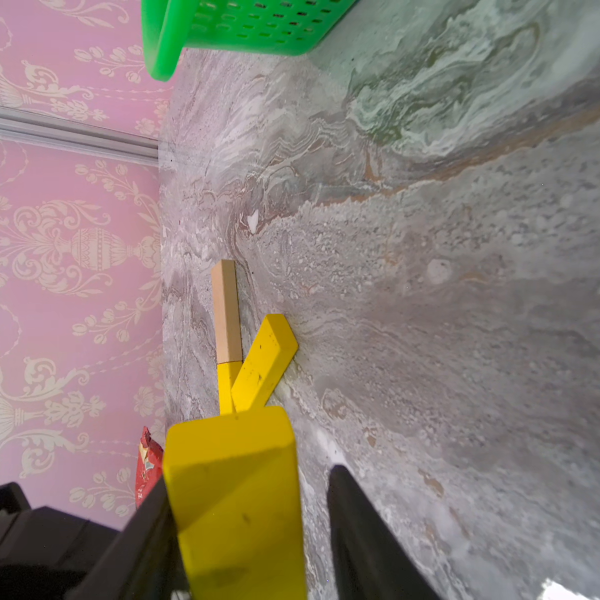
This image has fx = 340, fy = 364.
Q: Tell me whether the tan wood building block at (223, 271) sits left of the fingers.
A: Yes
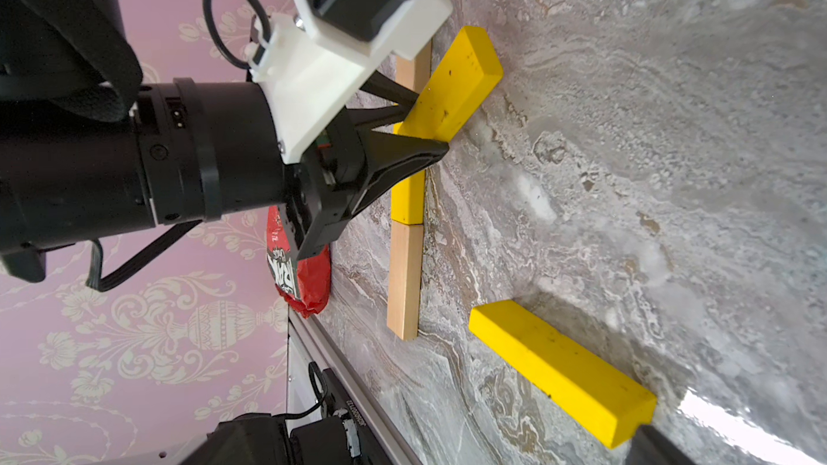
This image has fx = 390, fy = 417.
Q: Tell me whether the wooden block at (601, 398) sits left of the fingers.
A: No
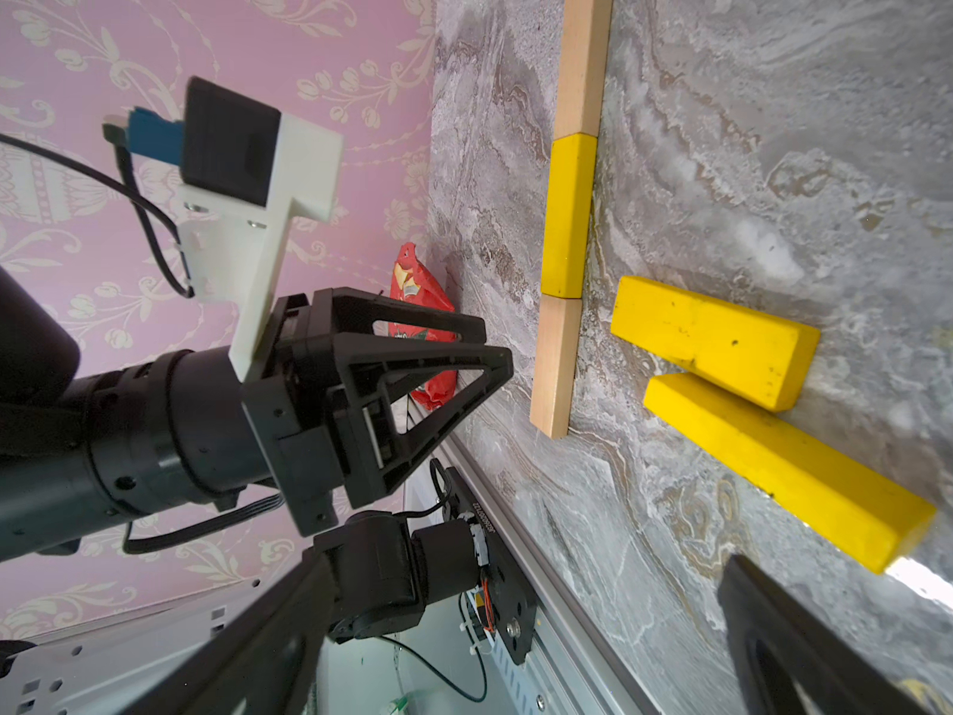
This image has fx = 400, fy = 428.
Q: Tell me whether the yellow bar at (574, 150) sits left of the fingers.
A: No
